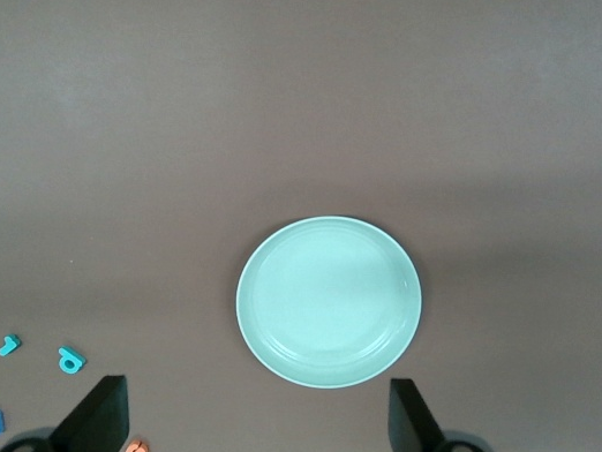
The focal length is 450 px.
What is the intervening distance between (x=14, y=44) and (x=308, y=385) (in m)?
0.473

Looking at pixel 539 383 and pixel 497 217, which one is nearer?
pixel 497 217

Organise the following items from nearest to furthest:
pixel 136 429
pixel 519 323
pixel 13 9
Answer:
pixel 13 9 → pixel 519 323 → pixel 136 429

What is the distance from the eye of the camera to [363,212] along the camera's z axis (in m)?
0.480

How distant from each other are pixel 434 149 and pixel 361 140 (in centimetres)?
7.6

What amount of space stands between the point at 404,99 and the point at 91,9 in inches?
12.74

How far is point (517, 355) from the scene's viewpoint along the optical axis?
51.9 centimetres

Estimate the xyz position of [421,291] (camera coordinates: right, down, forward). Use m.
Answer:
(0.134, 0.073, 0.501)

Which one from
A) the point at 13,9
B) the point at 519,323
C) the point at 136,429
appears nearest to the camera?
the point at 13,9

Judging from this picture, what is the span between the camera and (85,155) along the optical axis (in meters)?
0.465

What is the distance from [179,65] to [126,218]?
0.172m

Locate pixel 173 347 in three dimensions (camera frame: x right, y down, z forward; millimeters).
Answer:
(-149, 142, 517)

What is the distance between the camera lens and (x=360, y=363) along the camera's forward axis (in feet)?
1.662

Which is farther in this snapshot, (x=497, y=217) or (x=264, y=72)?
(x=497, y=217)

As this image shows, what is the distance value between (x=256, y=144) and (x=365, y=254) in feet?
0.540

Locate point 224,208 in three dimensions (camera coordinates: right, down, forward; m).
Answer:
(-0.082, -0.019, 0.479)

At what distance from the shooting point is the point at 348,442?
1.790 feet

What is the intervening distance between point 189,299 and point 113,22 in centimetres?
29.9

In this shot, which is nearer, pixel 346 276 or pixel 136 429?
pixel 346 276

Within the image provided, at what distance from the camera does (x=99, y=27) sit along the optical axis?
0.436 meters

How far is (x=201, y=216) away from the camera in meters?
0.481

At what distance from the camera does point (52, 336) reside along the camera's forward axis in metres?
0.513

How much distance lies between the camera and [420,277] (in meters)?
0.497
